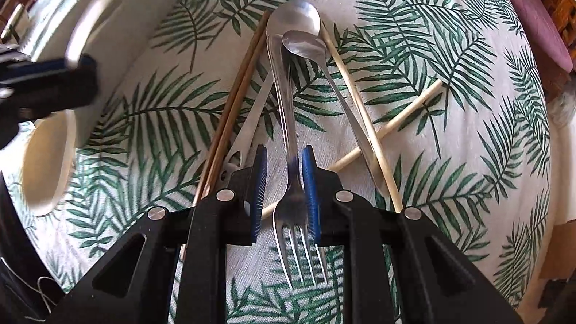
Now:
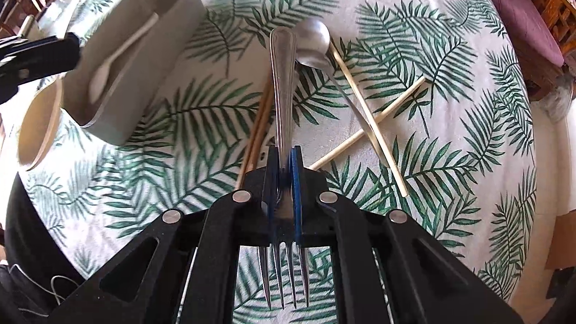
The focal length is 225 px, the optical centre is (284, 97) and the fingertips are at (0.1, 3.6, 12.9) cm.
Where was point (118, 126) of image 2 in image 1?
[79, 125]
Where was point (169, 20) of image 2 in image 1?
[132, 3]
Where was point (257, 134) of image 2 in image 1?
[219, 145]
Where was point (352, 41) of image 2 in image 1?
[350, 28]
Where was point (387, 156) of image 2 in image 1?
[387, 181]
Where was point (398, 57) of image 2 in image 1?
[406, 52]
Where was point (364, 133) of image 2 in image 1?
[360, 153]
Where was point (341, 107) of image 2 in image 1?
[330, 115]
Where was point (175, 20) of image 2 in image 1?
[140, 3]
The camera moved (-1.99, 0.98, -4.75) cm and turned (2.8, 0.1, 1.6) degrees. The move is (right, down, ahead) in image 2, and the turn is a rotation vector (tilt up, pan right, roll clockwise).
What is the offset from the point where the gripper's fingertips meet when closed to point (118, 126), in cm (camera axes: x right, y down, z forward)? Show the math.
In image 1: (79, 125)
Lens distortion: too large to triangulate
Estimated depth ≈ 17.3 cm
Right of the camera ≈ -16.0 cm
Down from the camera ≈ 2.7 cm
From the fingertips = (right, down, depth) − fingertips = (-16.0, 2.7, 17.3) − (0.1, 3.6, 12.9) = (-16.1, -0.9, 4.4) cm
Between the fingers? no
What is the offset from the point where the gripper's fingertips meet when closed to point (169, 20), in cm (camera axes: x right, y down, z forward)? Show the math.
In image 1: (132, 3)
Lens distortion: too large to triangulate
Estimated depth ≈ 20.1 cm
Right of the camera ≈ -11.9 cm
Down from the camera ≈ -8.0 cm
From the fingertips = (right, down, depth) − fingertips = (-11.9, -8.0, 20.1) − (0.1, 3.6, 12.9) = (-12.0, -11.6, 7.2) cm
Between the fingers? no
